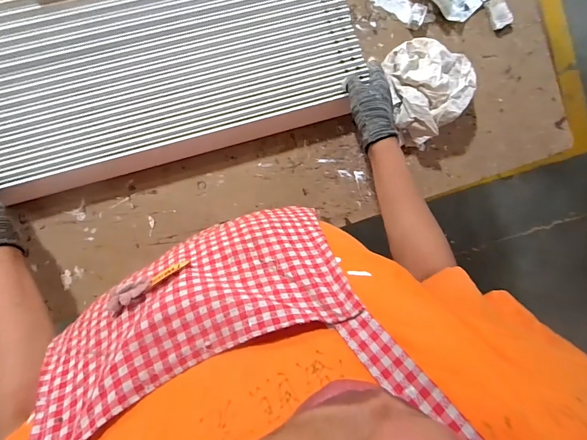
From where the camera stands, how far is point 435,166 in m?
0.649

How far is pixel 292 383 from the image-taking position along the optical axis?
200 mm

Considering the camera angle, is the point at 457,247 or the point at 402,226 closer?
the point at 402,226

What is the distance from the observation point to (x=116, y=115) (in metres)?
0.589

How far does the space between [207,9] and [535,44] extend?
0.609 m

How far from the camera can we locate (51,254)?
1.888ft

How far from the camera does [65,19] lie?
0.541 meters

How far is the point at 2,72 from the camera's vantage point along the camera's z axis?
534 millimetres

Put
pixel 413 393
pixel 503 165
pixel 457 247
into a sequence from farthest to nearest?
pixel 457 247 → pixel 503 165 → pixel 413 393

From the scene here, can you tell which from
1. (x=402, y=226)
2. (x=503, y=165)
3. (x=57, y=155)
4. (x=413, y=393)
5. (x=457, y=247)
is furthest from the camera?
(x=457, y=247)

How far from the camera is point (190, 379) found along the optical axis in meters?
0.214

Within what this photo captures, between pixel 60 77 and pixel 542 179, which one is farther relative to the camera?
pixel 542 179

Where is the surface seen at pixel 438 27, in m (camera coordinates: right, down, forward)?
(0.273, -0.364, 0.645)

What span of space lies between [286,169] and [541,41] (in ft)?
1.759

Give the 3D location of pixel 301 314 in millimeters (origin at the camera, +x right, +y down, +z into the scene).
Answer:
(5, 62, 222)

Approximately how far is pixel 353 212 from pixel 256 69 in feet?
1.018

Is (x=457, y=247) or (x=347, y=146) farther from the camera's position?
(x=457, y=247)

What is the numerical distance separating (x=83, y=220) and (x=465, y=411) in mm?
609

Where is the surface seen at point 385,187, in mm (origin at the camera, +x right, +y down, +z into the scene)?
(132, -48, 494)

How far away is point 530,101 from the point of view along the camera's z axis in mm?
669

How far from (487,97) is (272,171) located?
1.451 ft

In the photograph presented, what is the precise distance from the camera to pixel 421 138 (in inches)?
23.79

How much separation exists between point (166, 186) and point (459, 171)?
0.543 meters
